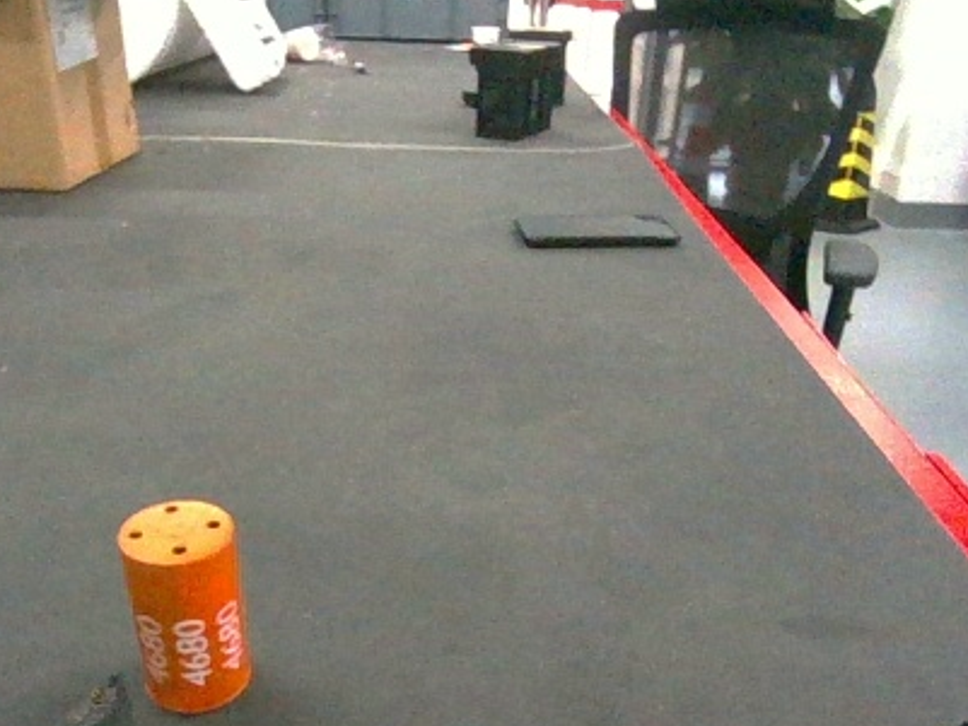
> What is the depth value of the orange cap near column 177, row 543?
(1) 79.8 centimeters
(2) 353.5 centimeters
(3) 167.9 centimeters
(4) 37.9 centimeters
4
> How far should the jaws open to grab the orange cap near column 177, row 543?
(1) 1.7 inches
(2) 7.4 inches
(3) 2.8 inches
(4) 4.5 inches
1
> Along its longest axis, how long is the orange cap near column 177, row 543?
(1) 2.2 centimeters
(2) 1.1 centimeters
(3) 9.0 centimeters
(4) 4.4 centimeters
3
